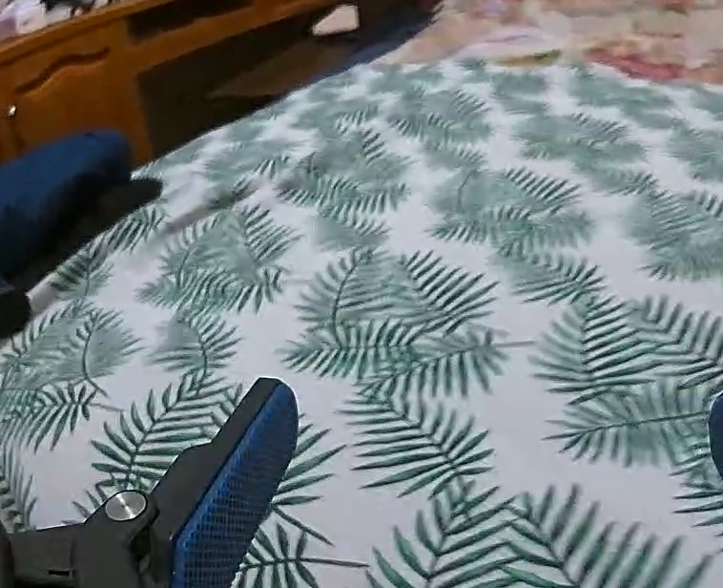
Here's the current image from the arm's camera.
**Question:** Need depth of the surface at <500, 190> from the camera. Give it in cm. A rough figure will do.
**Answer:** around 60 centimeters

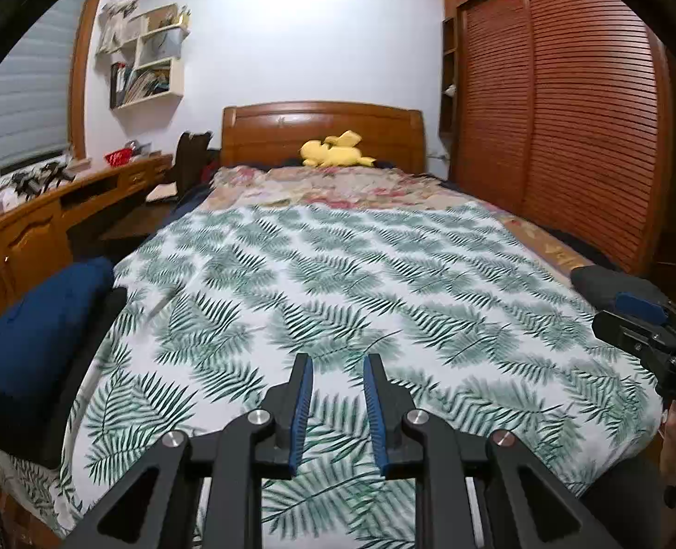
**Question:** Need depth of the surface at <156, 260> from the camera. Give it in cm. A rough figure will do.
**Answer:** around 62 centimeters

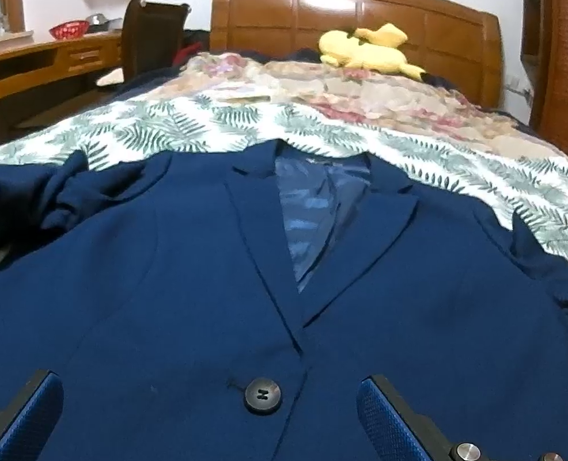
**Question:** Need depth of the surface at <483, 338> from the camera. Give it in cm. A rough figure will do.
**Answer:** around 20 centimeters

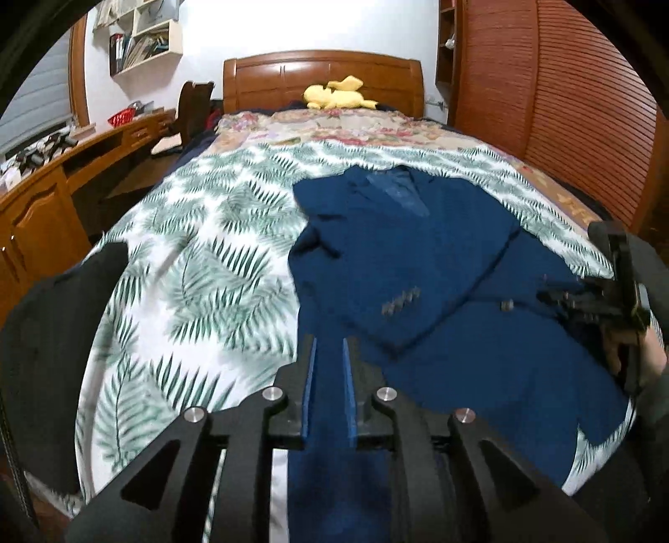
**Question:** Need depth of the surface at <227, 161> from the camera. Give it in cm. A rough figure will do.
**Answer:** around 72 centimeters

